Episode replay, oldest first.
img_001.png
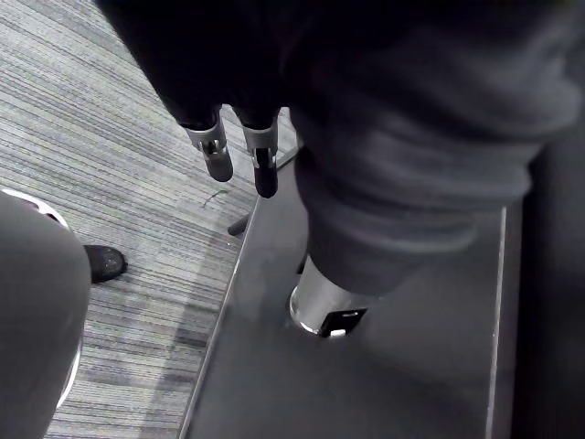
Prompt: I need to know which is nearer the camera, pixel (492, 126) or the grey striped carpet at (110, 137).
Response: pixel (492, 126)

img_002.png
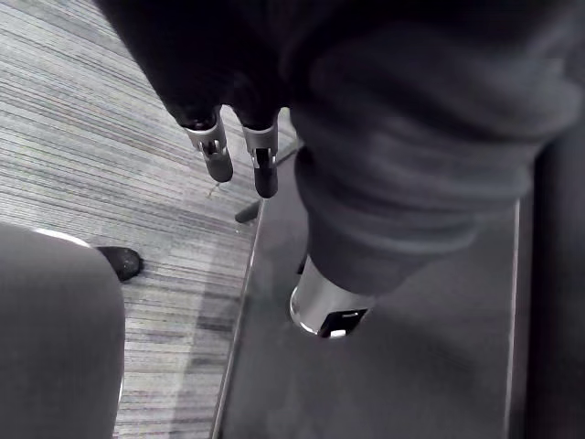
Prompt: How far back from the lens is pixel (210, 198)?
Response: 62.9 cm

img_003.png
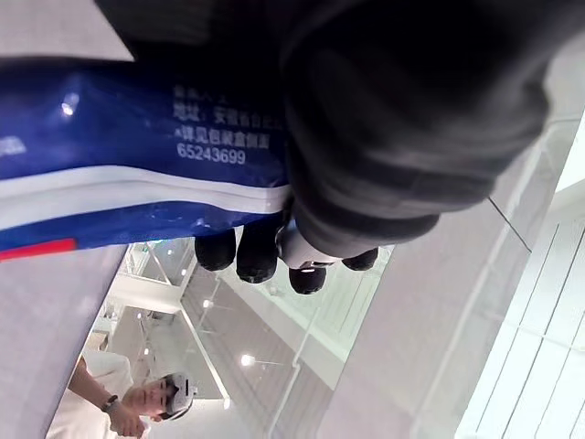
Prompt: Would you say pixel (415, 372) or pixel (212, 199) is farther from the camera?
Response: pixel (415, 372)

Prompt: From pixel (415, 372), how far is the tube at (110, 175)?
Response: 113.9 cm

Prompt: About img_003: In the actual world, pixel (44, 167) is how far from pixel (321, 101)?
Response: 7.0 cm

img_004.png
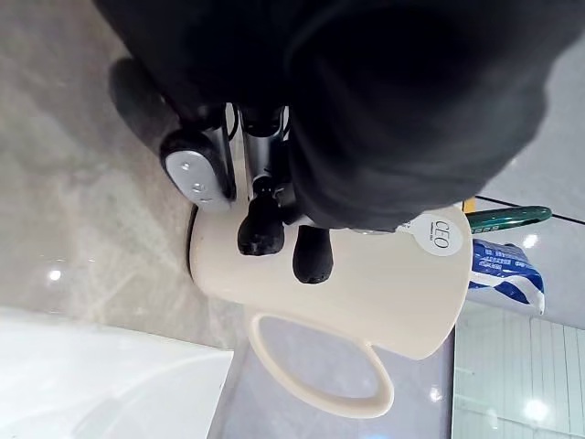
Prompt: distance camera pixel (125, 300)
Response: 11.2 cm

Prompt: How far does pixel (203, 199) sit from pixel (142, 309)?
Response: 5.9 cm

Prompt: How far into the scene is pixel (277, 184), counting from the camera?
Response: 10.7 cm

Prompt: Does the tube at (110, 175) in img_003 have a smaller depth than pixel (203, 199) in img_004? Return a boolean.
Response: true

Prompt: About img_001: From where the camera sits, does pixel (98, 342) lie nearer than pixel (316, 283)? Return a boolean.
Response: false

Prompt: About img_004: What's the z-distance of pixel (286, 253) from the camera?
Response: 13.1 cm

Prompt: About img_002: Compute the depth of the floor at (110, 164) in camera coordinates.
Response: 54.1 cm

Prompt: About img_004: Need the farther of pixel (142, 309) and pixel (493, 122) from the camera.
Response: pixel (142, 309)

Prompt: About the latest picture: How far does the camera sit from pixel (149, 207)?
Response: 10.6 cm

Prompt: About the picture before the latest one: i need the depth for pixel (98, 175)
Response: 7.6 cm

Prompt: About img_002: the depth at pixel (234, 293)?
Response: 64.4 cm

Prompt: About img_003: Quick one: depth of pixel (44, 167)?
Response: 6.9 cm

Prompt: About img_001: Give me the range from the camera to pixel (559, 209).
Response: 11.1 cm

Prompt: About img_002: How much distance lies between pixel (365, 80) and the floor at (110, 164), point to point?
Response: 62.6 cm

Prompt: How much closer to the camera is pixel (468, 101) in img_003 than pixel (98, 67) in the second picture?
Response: 49.6 cm

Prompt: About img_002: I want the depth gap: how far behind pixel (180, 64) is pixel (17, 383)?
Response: 5.1 cm

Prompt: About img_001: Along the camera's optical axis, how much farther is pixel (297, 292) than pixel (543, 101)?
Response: 7.9 cm

